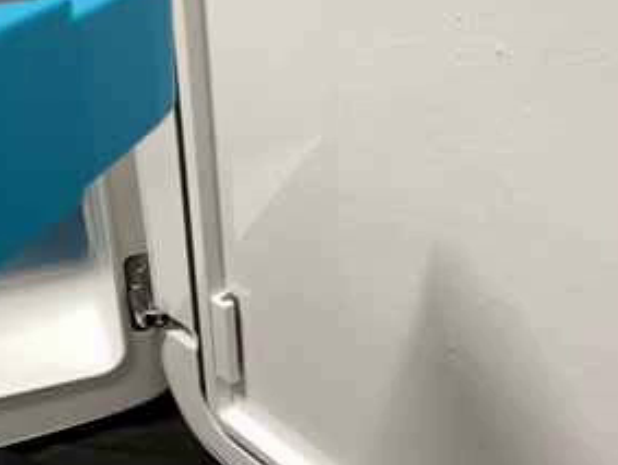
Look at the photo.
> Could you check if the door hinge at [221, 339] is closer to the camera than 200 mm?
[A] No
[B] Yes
[A] No
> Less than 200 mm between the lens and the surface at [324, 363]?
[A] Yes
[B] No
[B] No
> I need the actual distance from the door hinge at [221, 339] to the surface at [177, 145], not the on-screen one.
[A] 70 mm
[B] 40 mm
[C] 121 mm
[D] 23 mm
[A] 70 mm
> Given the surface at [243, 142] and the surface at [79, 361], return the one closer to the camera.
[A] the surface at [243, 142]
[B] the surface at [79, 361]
[A] the surface at [243, 142]
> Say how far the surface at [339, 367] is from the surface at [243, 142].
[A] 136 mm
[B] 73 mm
[B] 73 mm
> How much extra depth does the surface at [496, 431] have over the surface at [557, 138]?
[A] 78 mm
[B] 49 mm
[B] 49 mm
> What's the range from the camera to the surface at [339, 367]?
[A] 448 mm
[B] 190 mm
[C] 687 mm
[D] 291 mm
[D] 291 mm
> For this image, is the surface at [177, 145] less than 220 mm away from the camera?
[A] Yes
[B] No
[B] No
